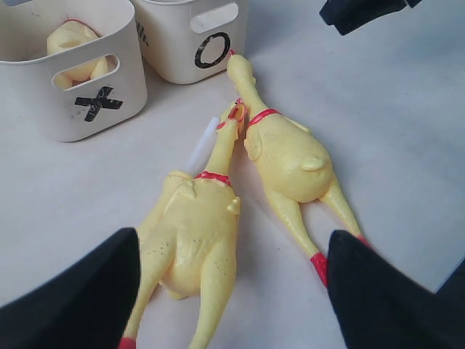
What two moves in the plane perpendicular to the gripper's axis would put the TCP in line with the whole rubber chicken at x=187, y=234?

4 cm to the left and 11 cm down

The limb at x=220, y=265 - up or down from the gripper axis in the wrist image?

down

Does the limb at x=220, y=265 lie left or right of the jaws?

left

